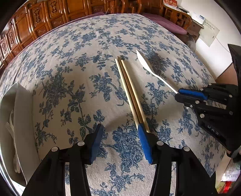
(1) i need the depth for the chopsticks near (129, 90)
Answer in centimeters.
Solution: 15.4 centimeters.
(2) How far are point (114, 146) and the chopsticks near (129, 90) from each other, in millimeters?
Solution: 93 millimeters.
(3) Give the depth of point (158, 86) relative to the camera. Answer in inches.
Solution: 6.4 inches.
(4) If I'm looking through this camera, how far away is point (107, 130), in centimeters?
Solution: 13.1 centimeters.
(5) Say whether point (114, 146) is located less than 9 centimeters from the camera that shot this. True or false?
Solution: False.
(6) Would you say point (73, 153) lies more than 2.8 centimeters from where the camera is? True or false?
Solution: True.
